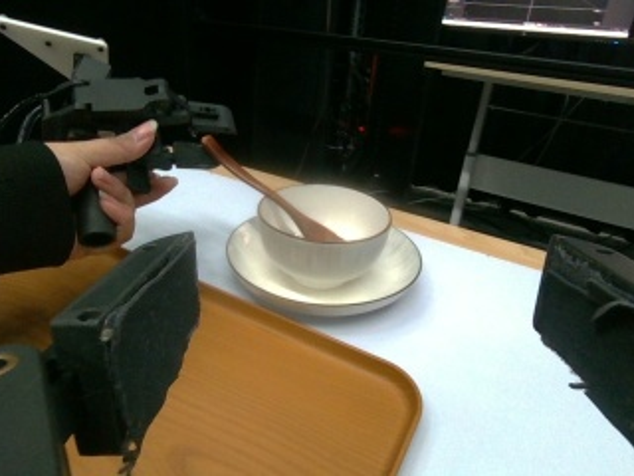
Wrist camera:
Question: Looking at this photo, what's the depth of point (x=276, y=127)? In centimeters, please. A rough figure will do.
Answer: 180cm

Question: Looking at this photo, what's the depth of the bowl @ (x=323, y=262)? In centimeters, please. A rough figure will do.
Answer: 34cm

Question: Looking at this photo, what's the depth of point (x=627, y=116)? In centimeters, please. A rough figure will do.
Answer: 167cm

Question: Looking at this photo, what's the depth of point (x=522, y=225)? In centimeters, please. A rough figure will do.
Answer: 207cm

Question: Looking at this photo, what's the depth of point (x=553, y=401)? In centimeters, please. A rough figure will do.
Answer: 30cm

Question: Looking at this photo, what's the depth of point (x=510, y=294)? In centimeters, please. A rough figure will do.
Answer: 42cm

